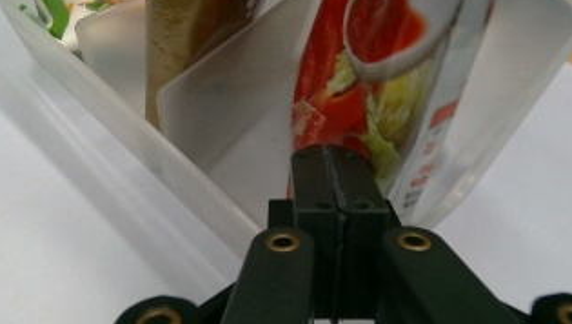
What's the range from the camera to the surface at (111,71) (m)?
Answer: Around 0.174m.
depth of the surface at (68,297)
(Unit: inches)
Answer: I'd say 6.0in.
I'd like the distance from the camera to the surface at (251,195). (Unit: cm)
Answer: The surface at (251,195) sits about 18.6cm away.
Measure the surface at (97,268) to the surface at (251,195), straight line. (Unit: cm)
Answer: My estimate is 7.0cm.
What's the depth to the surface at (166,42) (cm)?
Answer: It's roughly 13.0cm from the lens.
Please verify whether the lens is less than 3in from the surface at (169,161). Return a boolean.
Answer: false
